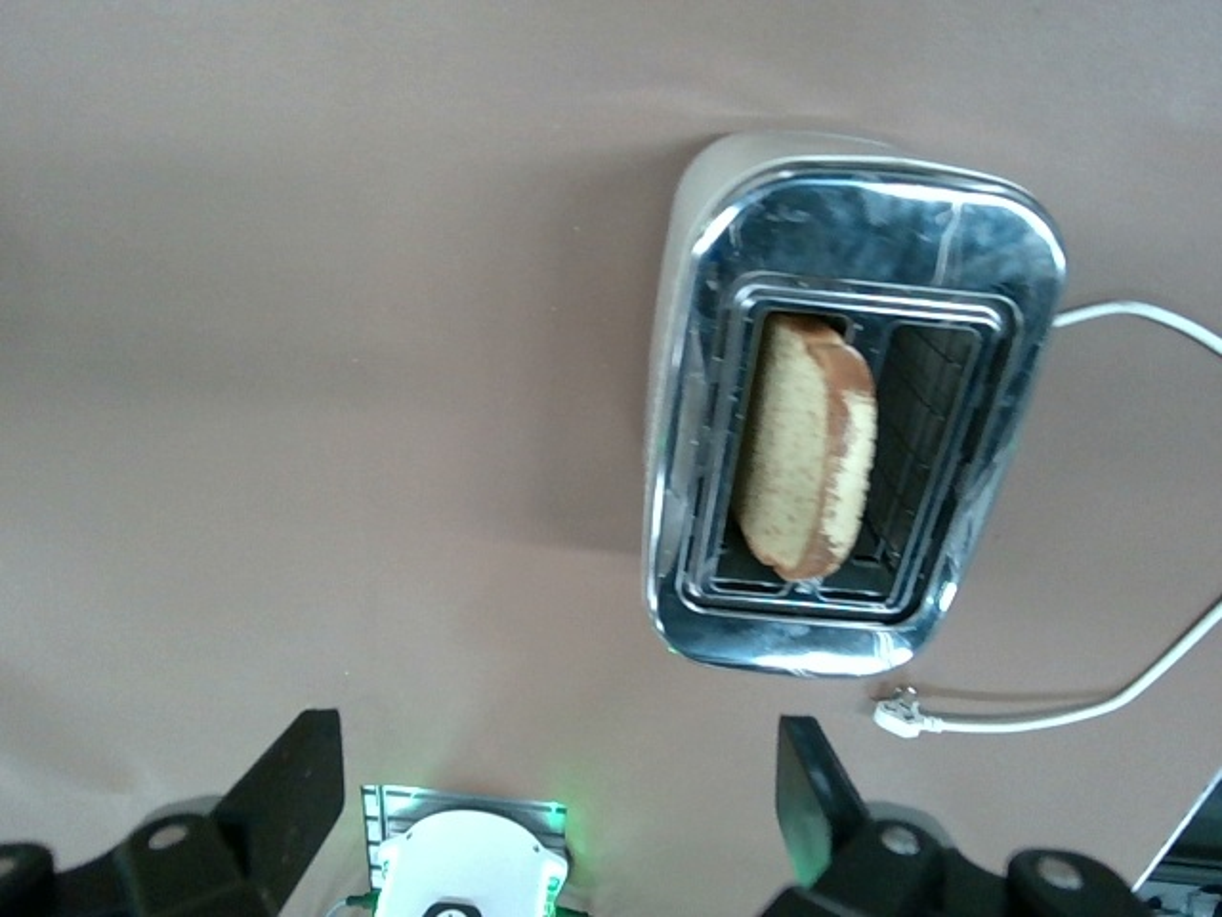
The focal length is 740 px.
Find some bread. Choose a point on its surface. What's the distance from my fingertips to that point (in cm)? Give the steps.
Where the fingertips would meet: pixel (567, 730), depth ≈ 16.4 cm
Bread: pixel (802, 470), depth ≈ 29.3 cm
Forward = object depth − fingertip depth = 29.3 − 16.4 = 12.9 cm
Right of the fingertips ≈ 8.5 cm
Down from the fingertips ≈ -5.6 cm
Distance = √(forward² + right² + down²) = √(12.9² + 8.5² + (-5.6)²) = 16.4 cm
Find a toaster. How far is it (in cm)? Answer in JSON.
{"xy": [695, 383], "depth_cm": 30.9}
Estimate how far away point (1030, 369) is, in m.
0.300
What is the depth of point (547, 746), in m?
0.665
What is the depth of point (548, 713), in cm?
64.5
